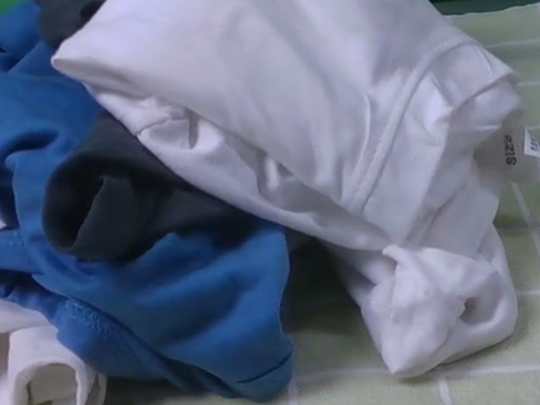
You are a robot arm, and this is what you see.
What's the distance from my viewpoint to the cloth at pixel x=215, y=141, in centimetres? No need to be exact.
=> 35 cm
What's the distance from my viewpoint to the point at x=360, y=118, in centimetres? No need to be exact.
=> 36 cm
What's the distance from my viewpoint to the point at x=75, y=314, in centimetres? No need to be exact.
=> 33 cm
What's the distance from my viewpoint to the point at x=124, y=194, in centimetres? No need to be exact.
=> 32 cm
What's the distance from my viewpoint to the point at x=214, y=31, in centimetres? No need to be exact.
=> 35 cm
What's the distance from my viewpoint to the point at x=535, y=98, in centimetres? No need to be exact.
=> 51 cm
